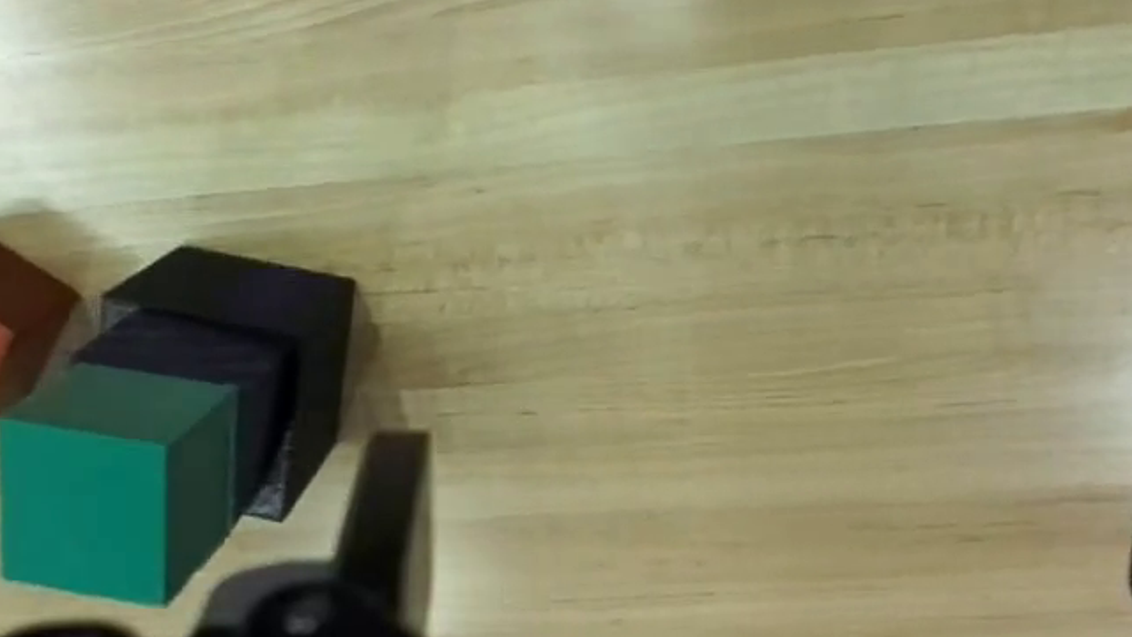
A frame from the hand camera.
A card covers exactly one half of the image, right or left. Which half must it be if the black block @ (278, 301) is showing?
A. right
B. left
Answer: A
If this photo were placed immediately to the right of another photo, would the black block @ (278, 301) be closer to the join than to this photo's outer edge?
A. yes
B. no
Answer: A
